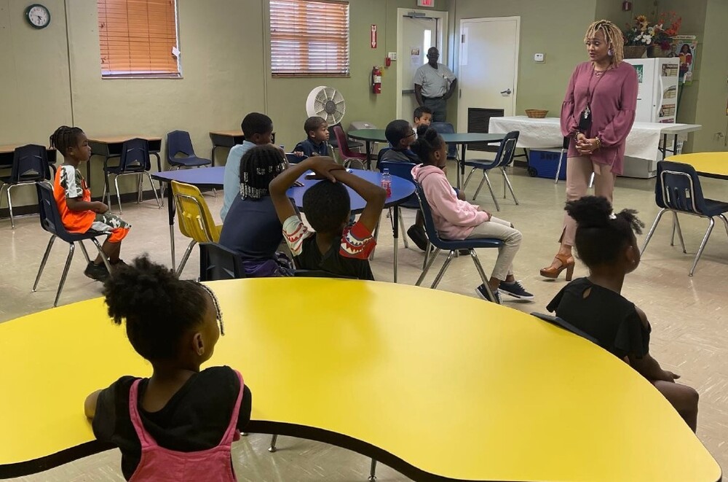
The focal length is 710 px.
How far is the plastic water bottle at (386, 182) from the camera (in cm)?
417.6
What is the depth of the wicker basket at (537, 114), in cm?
964.1
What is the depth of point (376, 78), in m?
9.945
